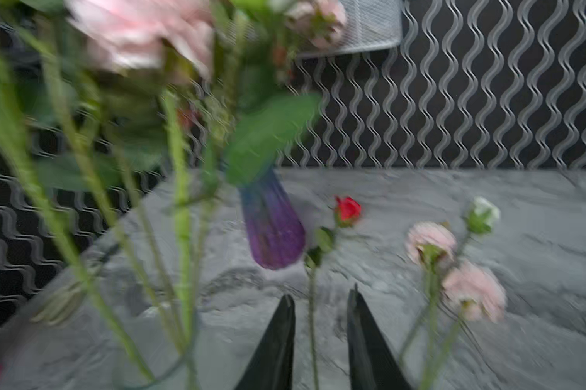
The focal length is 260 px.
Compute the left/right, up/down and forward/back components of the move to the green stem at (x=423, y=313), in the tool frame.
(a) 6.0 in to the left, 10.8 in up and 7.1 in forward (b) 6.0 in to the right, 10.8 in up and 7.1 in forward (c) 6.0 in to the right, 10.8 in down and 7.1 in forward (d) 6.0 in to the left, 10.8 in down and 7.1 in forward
(c)
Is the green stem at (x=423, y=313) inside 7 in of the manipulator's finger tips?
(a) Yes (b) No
(b)
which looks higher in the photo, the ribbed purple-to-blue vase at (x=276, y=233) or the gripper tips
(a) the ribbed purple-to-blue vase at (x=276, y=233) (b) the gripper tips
(a)
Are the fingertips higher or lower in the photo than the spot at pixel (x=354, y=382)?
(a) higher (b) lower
(a)
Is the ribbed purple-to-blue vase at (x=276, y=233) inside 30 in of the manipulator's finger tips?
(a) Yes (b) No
(a)
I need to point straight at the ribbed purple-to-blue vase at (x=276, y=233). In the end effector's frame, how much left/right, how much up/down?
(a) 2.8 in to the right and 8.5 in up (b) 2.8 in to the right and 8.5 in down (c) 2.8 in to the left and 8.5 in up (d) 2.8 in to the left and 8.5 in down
(d)
